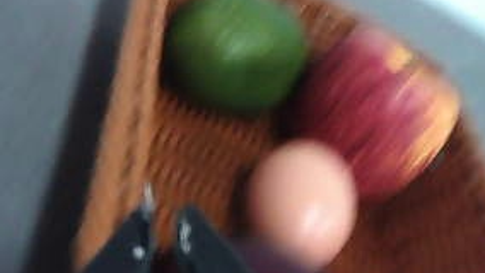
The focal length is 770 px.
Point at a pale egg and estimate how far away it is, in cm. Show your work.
Pixel: (301, 203)
Endpoints: (256, 169), (351, 230)
Size in pixels = √((351 − 256)² + (230 − 169)²) = 113 px
Physical size ≈ 4.4 cm
Depth = focal length × physical size / size in pixels = 770 × 4.4 / 113 = 30.0 cm
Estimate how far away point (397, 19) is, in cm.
68.9
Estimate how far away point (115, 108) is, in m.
0.252
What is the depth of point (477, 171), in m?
0.372
